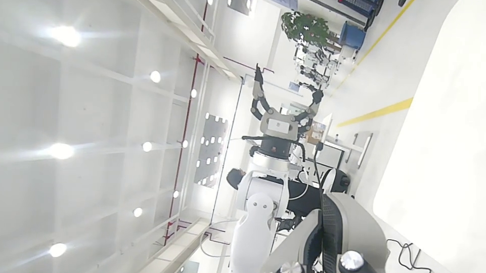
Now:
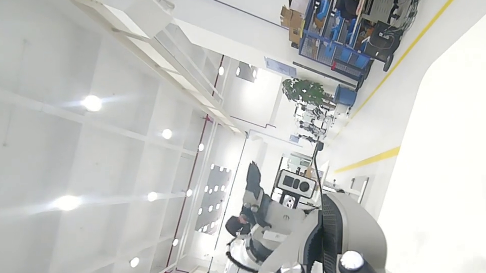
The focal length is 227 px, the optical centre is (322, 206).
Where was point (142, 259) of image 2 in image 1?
[145, 210]
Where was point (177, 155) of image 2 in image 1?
[169, 102]
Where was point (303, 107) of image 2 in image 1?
[304, 48]
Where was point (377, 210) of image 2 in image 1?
[380, 169]
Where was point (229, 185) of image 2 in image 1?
[226, 136]
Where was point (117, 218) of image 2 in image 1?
[114, 168]
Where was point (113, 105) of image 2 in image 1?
[93, 41]
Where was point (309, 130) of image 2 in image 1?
[311, 77]
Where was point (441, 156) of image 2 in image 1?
[456, 112]
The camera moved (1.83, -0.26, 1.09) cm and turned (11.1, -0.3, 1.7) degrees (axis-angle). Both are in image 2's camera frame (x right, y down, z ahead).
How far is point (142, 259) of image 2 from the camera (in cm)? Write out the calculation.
In image 1: (145, 210)
Lens distortion: small
With the camera's turn undone = (145, 210) rotated by (-11.1, 0.3, -1.7) degrees = (143, 260)
Parallax in x = 143 - 142 = 1 px, too small to triangulate
Depth by eye ~ 581.0 cm
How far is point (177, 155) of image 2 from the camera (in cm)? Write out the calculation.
In image 1: (169, 102)
Lens distortion: small
With the camera's turn undone = (169, 102) rotated by (-11.1, 0.3, -1.7) degrees = (178, 156)
Parallax in x = 178 - 177 = 1 px, too small to triangulate
Depth by eye ~ 626.6 cm
